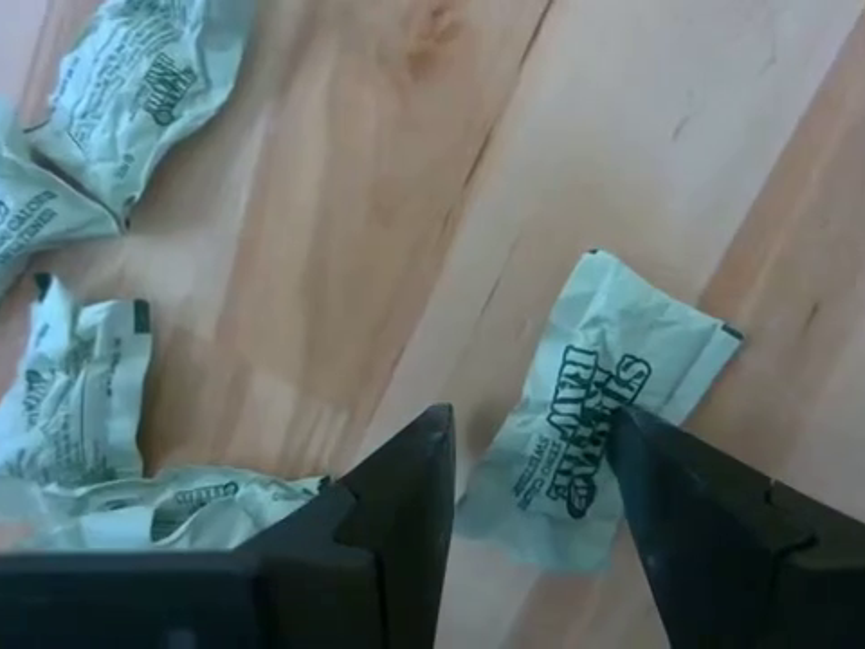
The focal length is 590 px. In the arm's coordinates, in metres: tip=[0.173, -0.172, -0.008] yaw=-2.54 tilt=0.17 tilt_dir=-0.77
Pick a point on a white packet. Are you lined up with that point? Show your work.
White packet: pixel (631, 348)
Going straight down, the gripper lands at: (540, 431)
Offset right in the image ≈ 0.015 m
Offset up in the image ≈ 0.017 m
Image right, in the arm's axes = (cos(yaw), sin(yaw)) = (cos(-2.54), sin(-2.54)) = (-0.824, -0.566)
Image up, in the arm's axes = (-sin(yaw), cos(yaw)) = (0.566, -0.824)
Move = offset right × image right + offset up × image up = 0.015 × (-0.824, -0.566) + 0.017 × (0.566, -0.824) = (-0.003, -0.022) m
New position = tip + move = (0.173, -0.172) + (-0.003, -0.022) = (0.170, -0.194) m
Length of the move = √((-0.003)² + (-0.022)²) = 0.022 m
Lined up (within 0.02 m)? 0.022 ≥ 0.02, so no
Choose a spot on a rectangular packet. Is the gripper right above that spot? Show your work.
Rectangular packet: pixel (62, 424)
Going straight down, the gripper lands at: (540, 431)
Offset right in the image ≈ -0.092 m
Offset up in the image ≈ 0.001 m
Image right, in the arm's axes = (cos(yaw), sin(yaw)) = (cos(-2.54), sin(-2.54)) = (-0.824, -0.566)
Image up, in the arm's axes = (-sin(yaw), cos(yaw)) = (0.566, -0.824)
Move = offset right × image right + offset up × image up = -0.092 × (-0.824, -0.566) + 0.001 × (0.566, -0.824) = (0.076, 0.051) m
New position = tip + move = (0.173, -0.172) + (0.076, 0.051) = (0.249, -0.121) m
Length of the move = √(0.076² + 0.051²) = 0.092 m
Lined up (within 0.02 m)? 0.092 ≥ 0.02, so no
